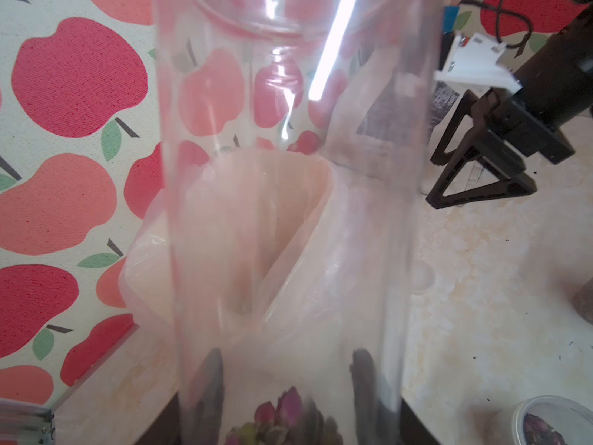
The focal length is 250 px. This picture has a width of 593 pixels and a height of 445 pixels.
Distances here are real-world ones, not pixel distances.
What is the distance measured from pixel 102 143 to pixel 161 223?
0.267 metres

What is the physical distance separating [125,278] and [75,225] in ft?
0.998

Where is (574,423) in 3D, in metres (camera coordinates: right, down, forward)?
(0.236, 0.159, 0.224)

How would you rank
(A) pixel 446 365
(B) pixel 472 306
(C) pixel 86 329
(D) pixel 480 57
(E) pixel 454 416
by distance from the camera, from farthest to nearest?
(C) pixel 86 329 → (B) pixel 472 306 → (A) pixel 446 365 → (E) pixel 454 416 → (D) pixel 480 57

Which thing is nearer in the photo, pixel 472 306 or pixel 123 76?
pixel 472 306

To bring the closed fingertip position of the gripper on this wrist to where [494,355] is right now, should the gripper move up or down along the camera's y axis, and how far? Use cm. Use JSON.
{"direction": "down", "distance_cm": 11.5}

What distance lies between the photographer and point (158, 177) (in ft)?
1.679

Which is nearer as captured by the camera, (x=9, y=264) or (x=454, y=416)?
(x=454, y=416)

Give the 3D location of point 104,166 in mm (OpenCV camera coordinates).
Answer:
(-354, -97, 443)

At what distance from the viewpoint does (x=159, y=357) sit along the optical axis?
0.487m

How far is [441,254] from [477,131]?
0.290 metres

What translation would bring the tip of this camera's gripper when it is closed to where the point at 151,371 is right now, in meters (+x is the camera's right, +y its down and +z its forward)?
(-0.276, 0.219, 0.377)

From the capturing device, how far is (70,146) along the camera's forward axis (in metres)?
0.401

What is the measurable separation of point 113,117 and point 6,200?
201 millimetres

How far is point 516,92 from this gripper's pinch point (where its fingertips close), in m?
0.254

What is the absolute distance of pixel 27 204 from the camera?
1.274 feet

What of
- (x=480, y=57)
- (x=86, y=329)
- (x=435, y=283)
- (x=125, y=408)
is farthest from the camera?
(x=86, y=329)

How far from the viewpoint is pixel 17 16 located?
0.321 meters

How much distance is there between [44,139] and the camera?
37.8cm

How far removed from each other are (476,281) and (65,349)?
30.77 inches

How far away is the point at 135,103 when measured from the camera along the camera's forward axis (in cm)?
44.3

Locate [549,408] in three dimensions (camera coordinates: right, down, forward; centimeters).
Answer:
(21.4, 14.7, 22.2)

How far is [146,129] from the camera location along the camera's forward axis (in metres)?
0.469

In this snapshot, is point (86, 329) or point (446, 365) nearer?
point (446, 365)

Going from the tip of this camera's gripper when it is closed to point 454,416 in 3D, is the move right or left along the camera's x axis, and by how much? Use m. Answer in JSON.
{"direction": "right", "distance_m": 0.197}

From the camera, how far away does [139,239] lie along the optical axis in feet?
0.904

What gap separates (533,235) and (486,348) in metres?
0.199
